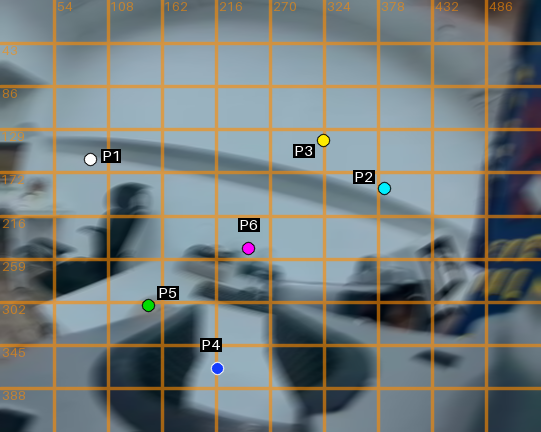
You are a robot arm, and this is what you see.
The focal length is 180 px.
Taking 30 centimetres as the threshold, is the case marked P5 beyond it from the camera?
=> yes
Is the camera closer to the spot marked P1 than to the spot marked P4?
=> no
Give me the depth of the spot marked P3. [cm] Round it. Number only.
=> 113
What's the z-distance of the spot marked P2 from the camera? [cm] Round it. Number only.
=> 115
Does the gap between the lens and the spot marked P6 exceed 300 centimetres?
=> no
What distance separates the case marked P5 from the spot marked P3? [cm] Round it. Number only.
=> 126
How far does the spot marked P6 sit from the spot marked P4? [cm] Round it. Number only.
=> 90
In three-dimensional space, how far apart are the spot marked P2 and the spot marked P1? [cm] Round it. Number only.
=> 250
